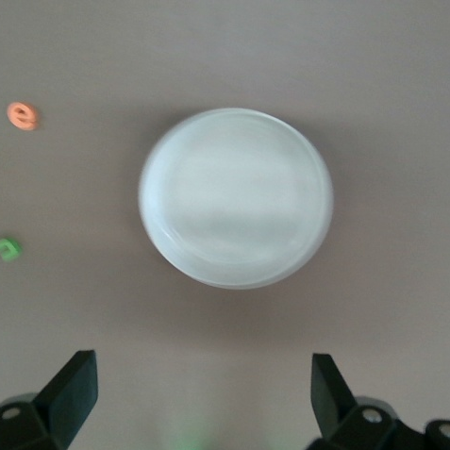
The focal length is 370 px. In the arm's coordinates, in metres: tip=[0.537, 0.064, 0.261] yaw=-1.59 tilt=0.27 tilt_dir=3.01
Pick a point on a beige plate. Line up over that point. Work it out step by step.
Beige plate: at (236, 197)
Going straight down, the gripper lands at: (226, 193)
Error right in the image ≈ 0.011 m
Error up in the image ≈ -0.005 m
Image right, in the arm's axes = (cos(yaw), sin(yaw)) = (cos(-1.59), sin(-1.59)) = (-0.019, -1.000)
Image up, in the arm's axes = (-sin(yaw), cos(yaw)) = (1.000, -0.019)
Move = error right · image right + error up · image up = 0.011 · (-0.019, -1.000) + (-0.005) · (1.000, -0.019) = (-0.005, -0.011) m
Goal = tip + move = (0.537, 0.064) + (-0.005, -0.011) = (0.532, 0.053) m
Distance to move = √((-0.005)² + (-0.011)²) = 0.012 m
Lined up before moving (within 0.02 m)? 0.012 < 0.02, so yes
